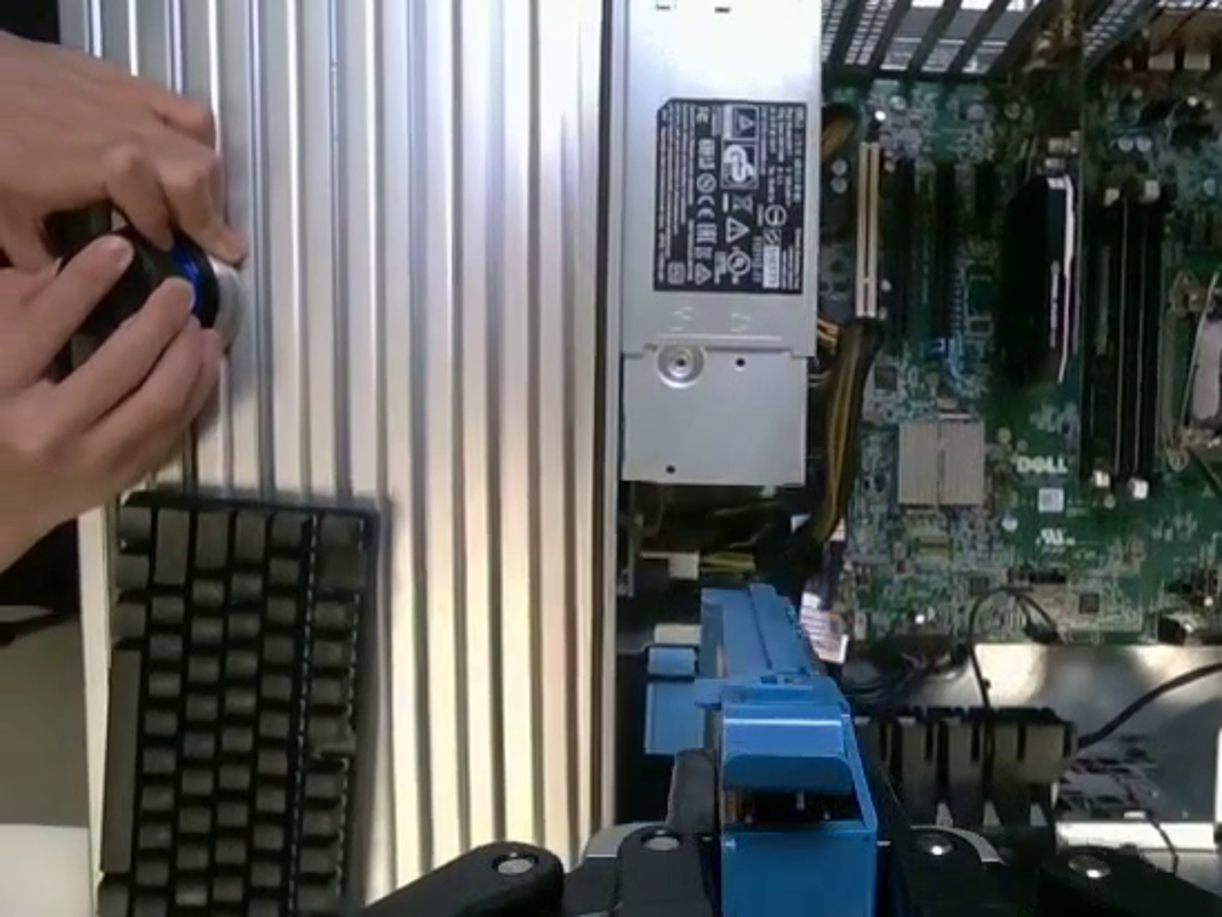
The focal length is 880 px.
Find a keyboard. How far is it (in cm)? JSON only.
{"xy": [239, 626], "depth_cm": 43.0}
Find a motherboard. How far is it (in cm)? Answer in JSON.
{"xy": [1136, 419], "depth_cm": 44.3}
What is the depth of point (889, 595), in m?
0.453
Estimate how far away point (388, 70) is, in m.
0.453
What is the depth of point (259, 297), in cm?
46.1
